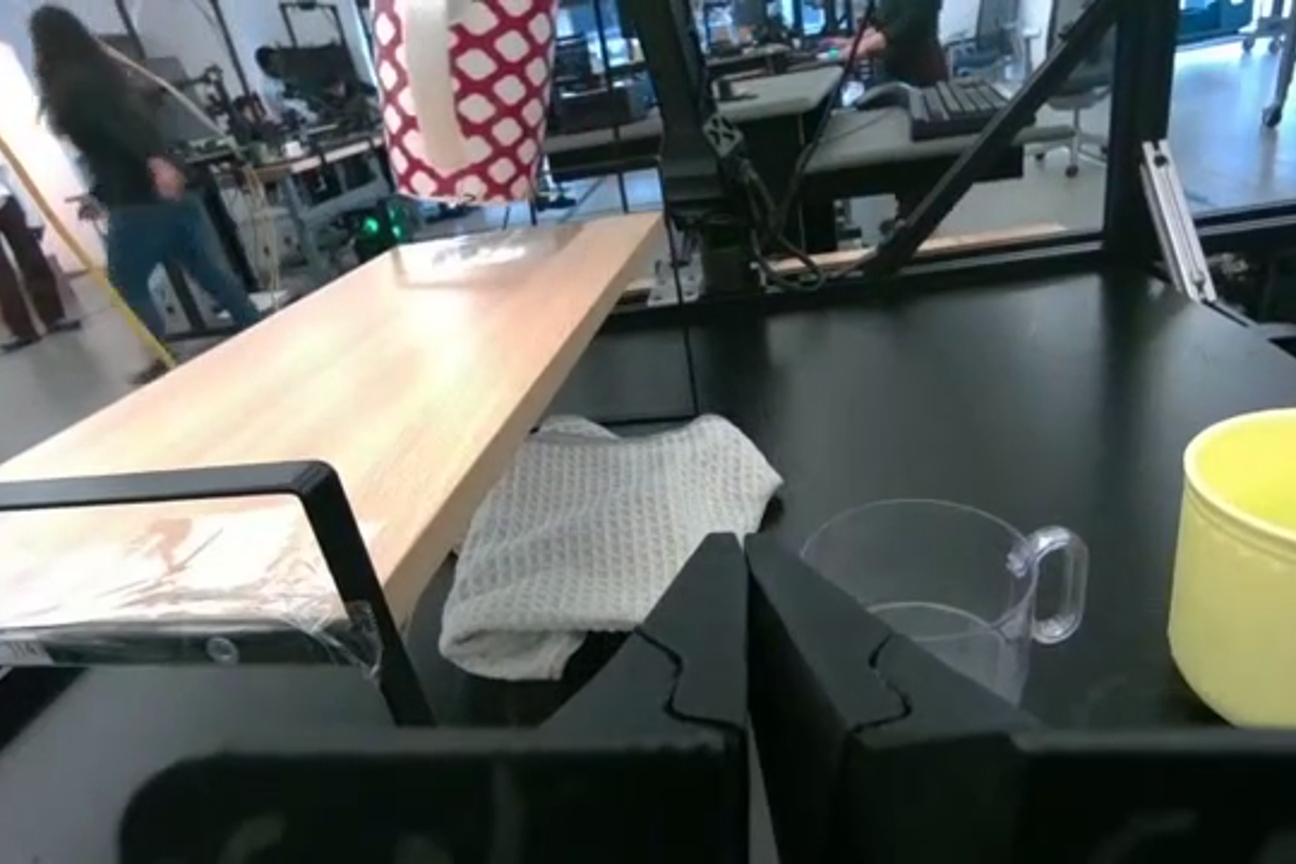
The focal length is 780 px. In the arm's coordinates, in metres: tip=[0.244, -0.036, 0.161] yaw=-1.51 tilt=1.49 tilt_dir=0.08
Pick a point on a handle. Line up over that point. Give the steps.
Handle: at (1052, 541)
Where the gripper would land: below the image
Offset right in the image ≈ 0.099 m
Offset up in the image ≈ 0.118 m
Image right, in the arm's axes = (cos(yaw), sin(yaw)) = (cos(-1.51), sin(-1.51)) = (0.061, -0.998)
Image up, in the arm's axes = (-sin(yaw), cos(yaw)) = (0.998, 0.061)
Move = offset right · image right + offset up · image up = 0.099 · (0.061, -0.998) + 0.118 · (0.998, 0.061) = (0.124, -0.092) m
Goal = tip + move = (0.244, -0.036) + (0.124, -0.092) = (0.368, -0.128) m
Length of the move = √(0.124² + (-0.092)²) = 0.154 m
Lined up before the move (within 0.02 m)? 0.154 ≥ 0.02, so no
